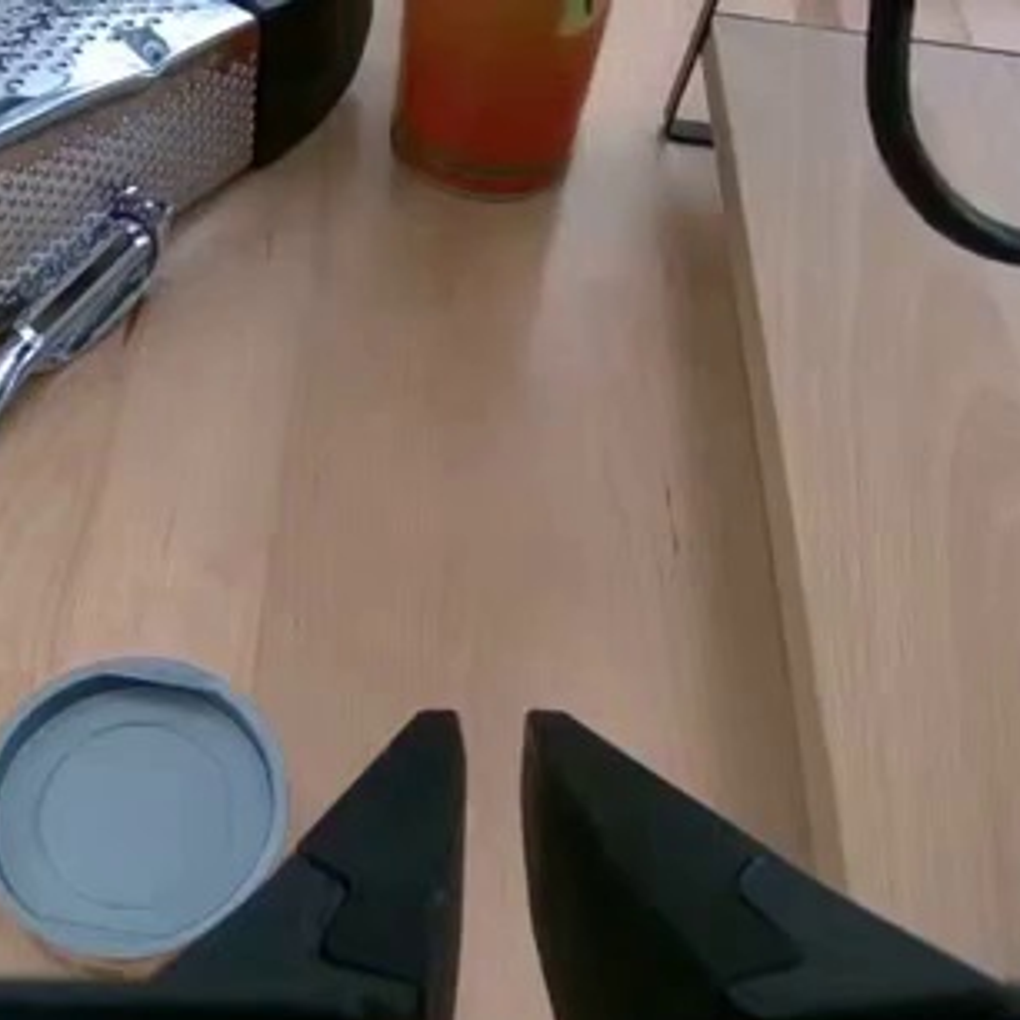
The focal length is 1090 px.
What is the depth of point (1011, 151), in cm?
34.3
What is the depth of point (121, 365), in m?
0.326
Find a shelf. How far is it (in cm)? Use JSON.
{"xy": [991, 501], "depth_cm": 26.8}
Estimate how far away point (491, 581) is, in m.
0.299
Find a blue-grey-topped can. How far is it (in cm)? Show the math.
Location: (125, 811)
Edge pixels: (8, 909), (252, 706)
Size in the image = sqrt((252 - 8)^2 + (909 - 706)^2) = 317 px
Actual size ≈ 6.3 cm
Distance = focal length * actual size / size in the image = 1090 * 6.3 / 317 = 21.7 cm
